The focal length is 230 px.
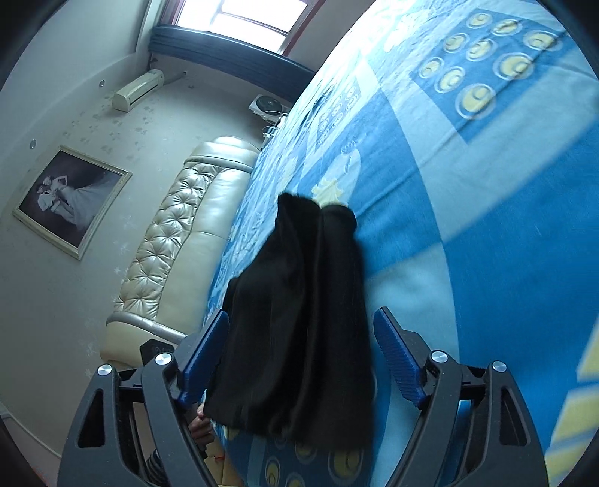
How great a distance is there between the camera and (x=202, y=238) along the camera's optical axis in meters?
1.26

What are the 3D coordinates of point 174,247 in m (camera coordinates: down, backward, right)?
(-0.018, -1.204, -0.755)

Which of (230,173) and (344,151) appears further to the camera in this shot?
(230,173)

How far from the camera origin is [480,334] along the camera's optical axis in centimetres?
7.3

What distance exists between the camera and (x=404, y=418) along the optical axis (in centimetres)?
8.6

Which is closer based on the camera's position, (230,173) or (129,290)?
(129,290)

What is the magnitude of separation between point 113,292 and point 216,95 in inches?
102.79

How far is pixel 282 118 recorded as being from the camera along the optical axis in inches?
74.63

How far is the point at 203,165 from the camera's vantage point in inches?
61.10

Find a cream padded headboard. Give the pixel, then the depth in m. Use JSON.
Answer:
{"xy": [180, 240], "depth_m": 1.238}

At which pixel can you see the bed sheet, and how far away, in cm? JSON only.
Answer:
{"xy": [468, 187], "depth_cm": 10.3}

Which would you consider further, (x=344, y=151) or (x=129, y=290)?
(x=129, y=290)

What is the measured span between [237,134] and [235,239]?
1643 millimetres

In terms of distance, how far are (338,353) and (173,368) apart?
9.5 cm

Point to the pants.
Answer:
[300, 326]

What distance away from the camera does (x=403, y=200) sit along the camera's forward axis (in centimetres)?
15.4

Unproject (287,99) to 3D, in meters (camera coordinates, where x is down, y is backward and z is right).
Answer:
(-1.940, -2.499, -0.200)

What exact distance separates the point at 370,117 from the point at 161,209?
1490 millimetres

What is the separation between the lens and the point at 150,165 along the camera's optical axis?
5.225 feet

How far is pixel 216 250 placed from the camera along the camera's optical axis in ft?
4.14
